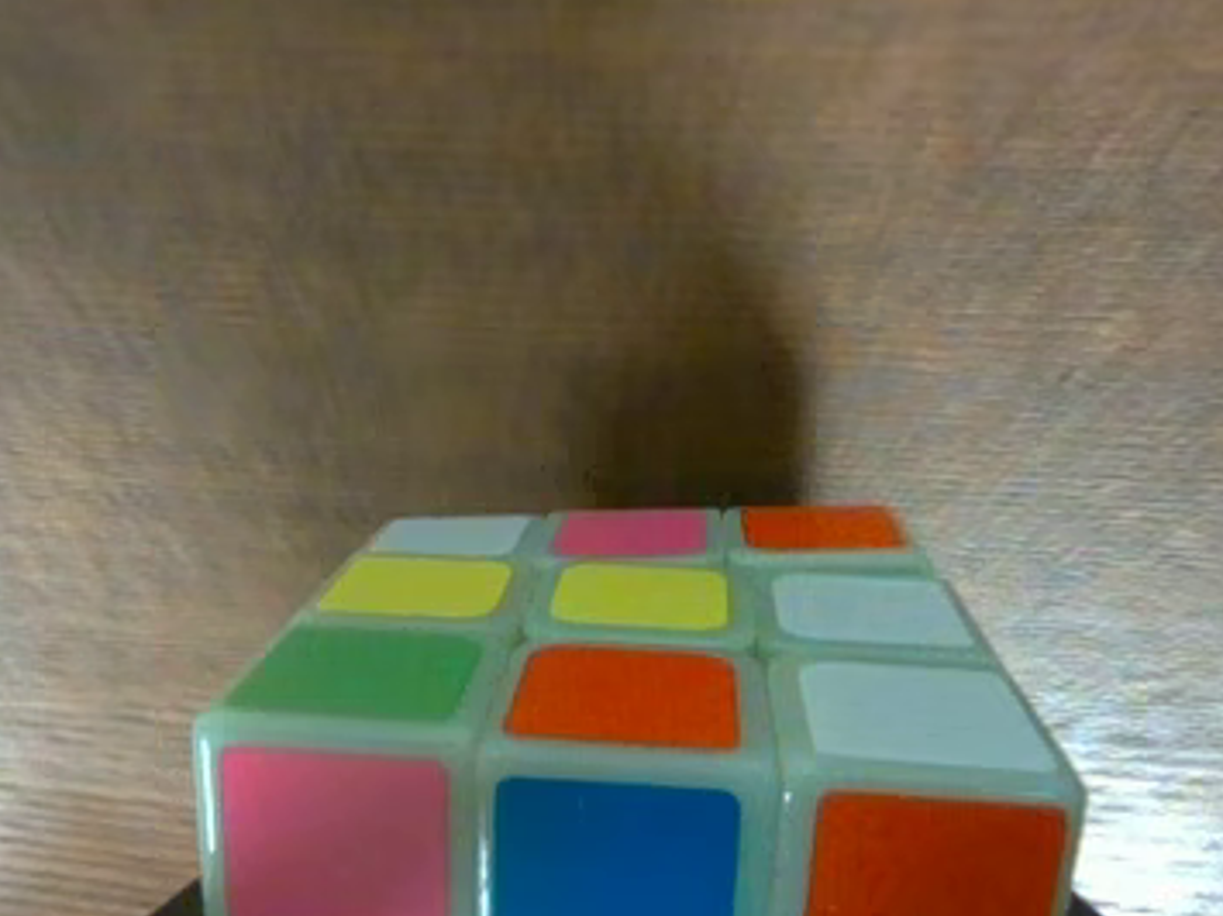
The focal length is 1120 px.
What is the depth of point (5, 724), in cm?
15.6
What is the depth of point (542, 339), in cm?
13.5
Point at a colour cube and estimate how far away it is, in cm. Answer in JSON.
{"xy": [632, 759], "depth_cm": 6.8}
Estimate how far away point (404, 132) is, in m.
0.130
